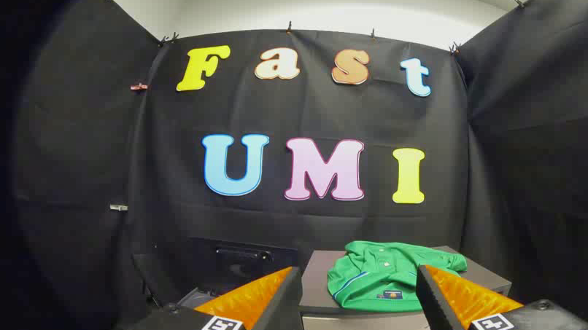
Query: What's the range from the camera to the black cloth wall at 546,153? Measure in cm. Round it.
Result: 48 cm
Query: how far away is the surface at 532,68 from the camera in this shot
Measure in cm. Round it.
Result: 51 cm
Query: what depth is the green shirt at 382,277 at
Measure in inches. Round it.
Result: 14 in
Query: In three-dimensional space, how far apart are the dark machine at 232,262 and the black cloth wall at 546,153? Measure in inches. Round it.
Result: 45 in
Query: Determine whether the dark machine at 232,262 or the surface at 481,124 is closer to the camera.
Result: the dark machine at 232,262
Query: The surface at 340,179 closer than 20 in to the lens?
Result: no
